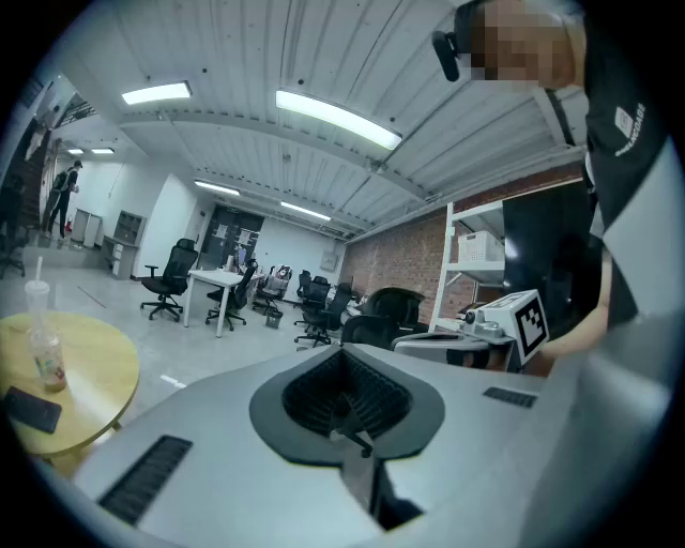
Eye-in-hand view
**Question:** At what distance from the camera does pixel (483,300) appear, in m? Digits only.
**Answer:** 1.24

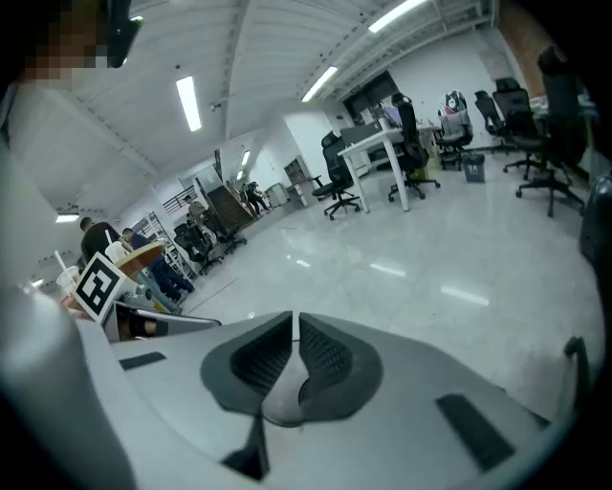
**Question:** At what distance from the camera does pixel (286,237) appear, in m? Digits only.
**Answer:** 2.23

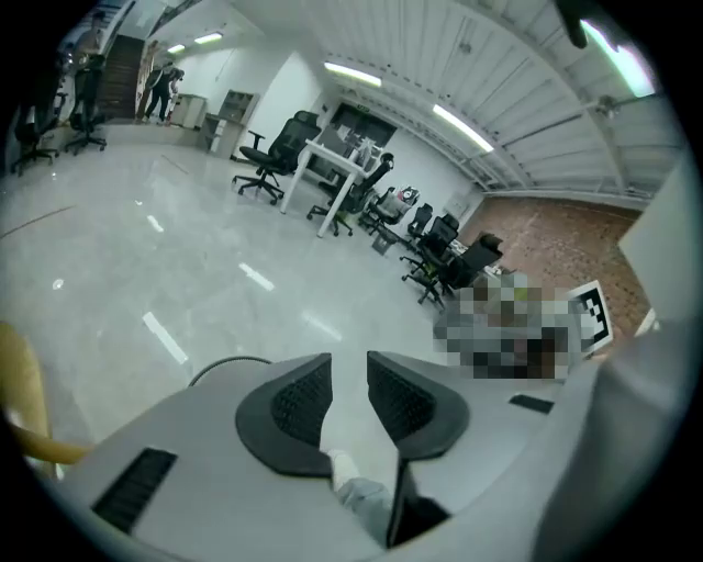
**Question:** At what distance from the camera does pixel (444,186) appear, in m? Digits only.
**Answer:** 3.69

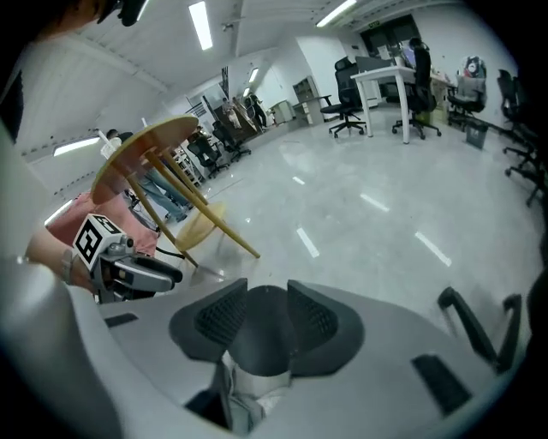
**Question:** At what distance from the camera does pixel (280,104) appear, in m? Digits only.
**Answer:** 3.41

